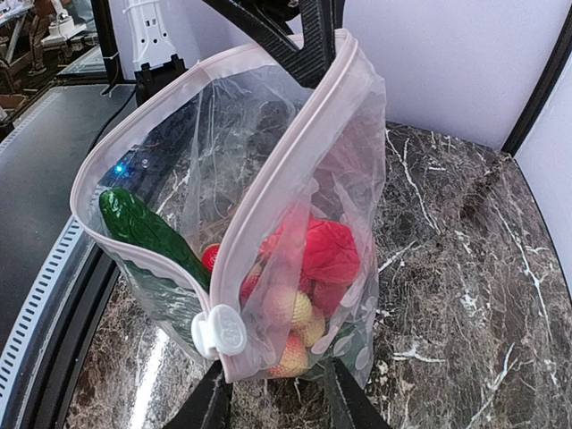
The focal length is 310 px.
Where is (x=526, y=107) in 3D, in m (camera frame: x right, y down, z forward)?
(0.588, -0.254, 0.526)

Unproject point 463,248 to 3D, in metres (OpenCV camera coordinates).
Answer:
(0.281, 0.051, 0.404)

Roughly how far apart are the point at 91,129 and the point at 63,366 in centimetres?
46.4

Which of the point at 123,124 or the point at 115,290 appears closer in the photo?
the point at 123,124

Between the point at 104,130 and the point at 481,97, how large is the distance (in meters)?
0.813

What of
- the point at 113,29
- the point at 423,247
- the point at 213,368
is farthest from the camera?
the point at 113,29

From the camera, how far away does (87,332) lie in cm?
30.2

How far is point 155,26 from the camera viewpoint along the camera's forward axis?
0.360 metres

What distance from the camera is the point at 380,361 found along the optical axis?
0.990 feet

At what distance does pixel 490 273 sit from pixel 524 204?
0.757 ft

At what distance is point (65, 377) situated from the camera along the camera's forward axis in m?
0.258

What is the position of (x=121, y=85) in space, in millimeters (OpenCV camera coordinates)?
(-394, -326, 654)

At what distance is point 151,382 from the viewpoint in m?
0.272

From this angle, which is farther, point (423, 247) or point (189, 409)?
point (423, 247)

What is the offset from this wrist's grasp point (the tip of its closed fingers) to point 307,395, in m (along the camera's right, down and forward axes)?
(0.030, 0.134, 0.184)

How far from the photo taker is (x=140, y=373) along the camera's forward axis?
10.88 inches

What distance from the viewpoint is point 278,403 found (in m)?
0.271

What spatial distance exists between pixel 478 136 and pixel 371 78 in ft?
2.322

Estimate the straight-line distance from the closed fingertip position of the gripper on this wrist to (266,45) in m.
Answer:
0.127

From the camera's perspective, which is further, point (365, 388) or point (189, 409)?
point (365, 388)

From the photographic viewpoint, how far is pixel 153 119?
17.1 centimetres

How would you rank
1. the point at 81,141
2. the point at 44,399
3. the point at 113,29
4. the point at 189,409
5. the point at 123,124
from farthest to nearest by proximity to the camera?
the point at 113,29, the point at 81,141, the point at 44,399, the point at 123,124, the point at 189,409

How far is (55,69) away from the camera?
8.001 feet

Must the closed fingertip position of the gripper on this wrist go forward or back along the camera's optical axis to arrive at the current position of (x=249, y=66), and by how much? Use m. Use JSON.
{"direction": "forward", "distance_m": 0.062}

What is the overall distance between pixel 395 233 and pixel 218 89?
12.97 inches

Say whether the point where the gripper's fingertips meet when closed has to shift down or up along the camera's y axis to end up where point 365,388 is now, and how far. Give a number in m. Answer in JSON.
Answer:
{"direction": "down", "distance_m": 0.134}

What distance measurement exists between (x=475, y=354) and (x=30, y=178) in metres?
0.764
